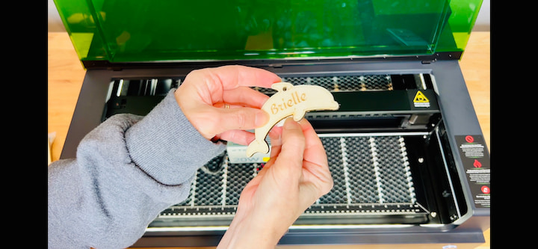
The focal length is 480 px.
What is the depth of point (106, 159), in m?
0.71
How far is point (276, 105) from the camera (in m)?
0.74
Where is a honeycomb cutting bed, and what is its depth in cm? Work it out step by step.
Position in the image: (351, 173)
Edges: (161, 213), (409, 173)
Span in pixels = √((409 − 161)² + (213 − 173)²) = 251 px
Actual span ≈ 46.6 cm
Distance from the camera = focal length × actual span / span in pixels = 480 × 46.6 / 251 = 89.1 cm
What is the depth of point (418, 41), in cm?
92.9
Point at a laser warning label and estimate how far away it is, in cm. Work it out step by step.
Position in the image: (476, 167)
Edges: (468, 134), (485, 207)
Span in pixels = √((485 − 468)² + (207 − 134)²) = 75 px
Actual span ≈ 12.7 cm
Distance from the camera = focal length × actual span / span in pixels = 480 × 12.7 / 75 = 81.3 cm
